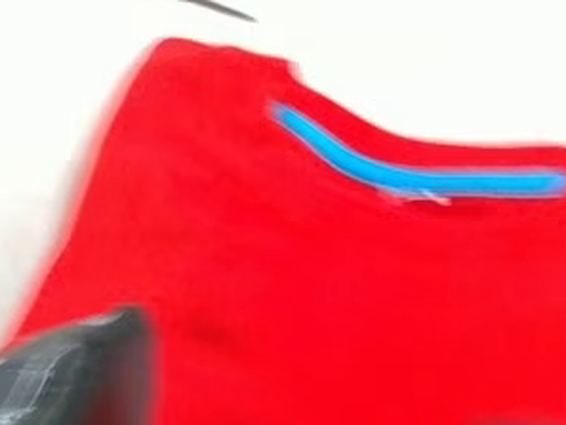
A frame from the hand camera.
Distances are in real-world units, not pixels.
Question: Point (431, 225) to point (498, 168), how far?
Answer: 1.2 inches

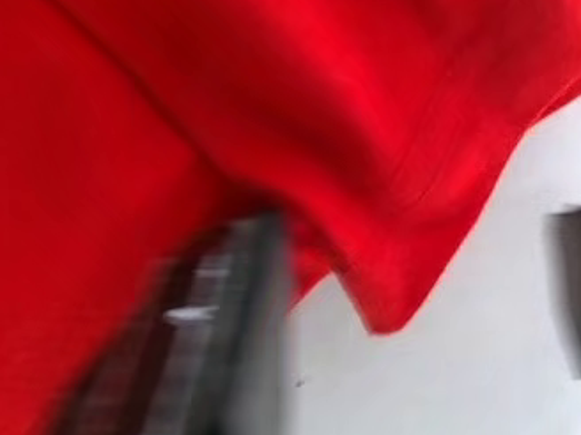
Question: Point (29, 285) to point (464, 414), how far?
A: 3.2 inches B: 6.2 inches
Answer: A

